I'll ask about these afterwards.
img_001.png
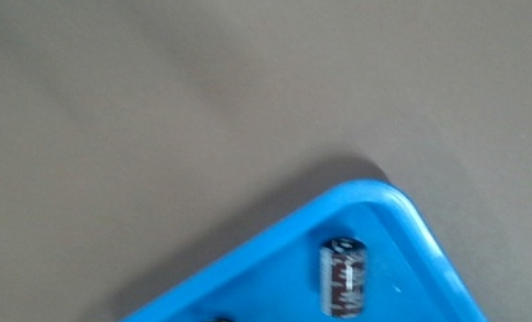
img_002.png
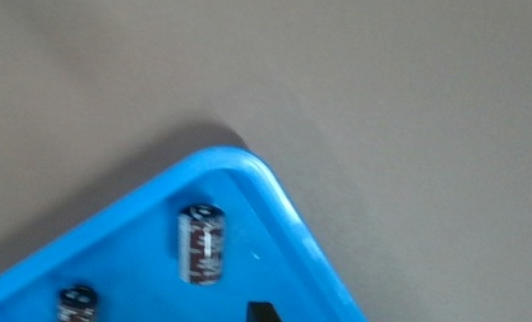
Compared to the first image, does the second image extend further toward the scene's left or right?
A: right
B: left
A

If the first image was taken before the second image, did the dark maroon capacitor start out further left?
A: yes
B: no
B

